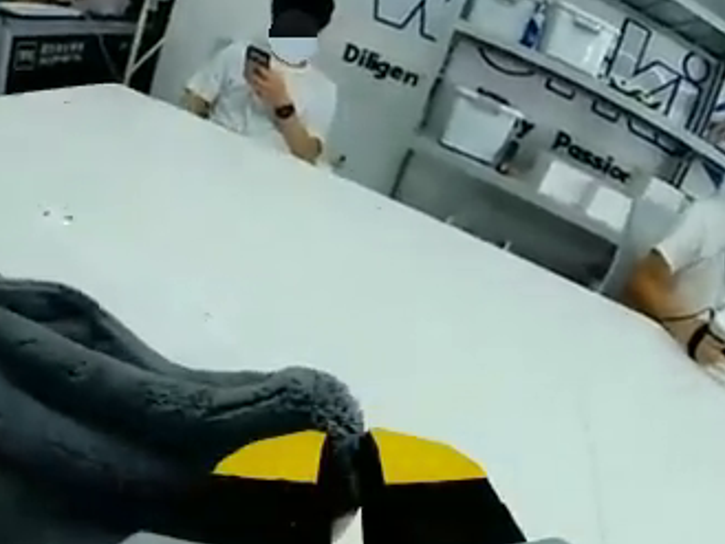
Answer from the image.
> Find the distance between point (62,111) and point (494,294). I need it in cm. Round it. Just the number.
92
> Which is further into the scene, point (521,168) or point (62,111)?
point (521,168)
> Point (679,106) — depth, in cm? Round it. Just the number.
218
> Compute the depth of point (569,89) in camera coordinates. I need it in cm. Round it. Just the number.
229
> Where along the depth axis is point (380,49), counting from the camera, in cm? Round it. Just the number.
242
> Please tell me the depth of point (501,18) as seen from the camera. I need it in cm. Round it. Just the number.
175
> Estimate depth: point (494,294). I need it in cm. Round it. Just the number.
78
